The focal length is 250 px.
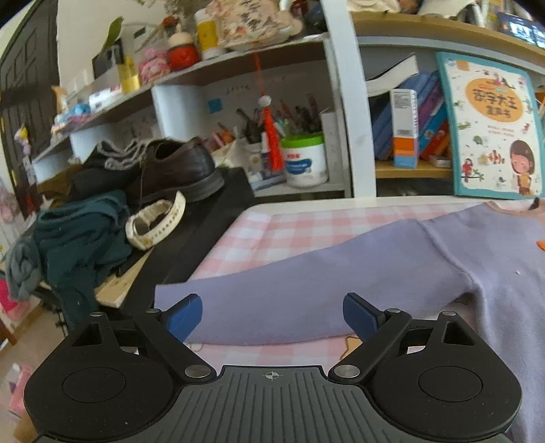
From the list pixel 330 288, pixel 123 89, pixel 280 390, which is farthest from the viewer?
pixel 123 89

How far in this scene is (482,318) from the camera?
14.1 centimetres

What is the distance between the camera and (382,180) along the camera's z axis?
46.4cm

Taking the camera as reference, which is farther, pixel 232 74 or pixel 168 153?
pixel 232 74

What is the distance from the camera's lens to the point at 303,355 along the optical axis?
6.75 inches

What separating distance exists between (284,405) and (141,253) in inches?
12.82

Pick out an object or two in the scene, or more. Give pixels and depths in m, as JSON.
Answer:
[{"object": "brown shoe", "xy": [177, 167], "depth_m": 0.353}, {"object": "black box", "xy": [204, 222], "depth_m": 0.335}, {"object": "pink checked cloth", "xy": [273, 228], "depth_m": 0.368}]

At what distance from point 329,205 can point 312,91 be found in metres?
0.38

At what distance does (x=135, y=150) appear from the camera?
1.341 ft

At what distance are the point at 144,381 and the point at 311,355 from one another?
14.3 centimetres

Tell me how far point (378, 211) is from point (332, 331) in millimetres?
235

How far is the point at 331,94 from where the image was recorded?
58.1cm

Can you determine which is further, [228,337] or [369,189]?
[369,189]

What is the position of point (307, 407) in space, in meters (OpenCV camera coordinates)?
(0.008, 0.039, 0.047)

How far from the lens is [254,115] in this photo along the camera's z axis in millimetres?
601

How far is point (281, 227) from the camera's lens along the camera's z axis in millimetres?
370

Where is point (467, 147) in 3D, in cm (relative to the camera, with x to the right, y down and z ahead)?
(34.2, -15.4, 33.0)

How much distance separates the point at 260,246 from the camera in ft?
1.07
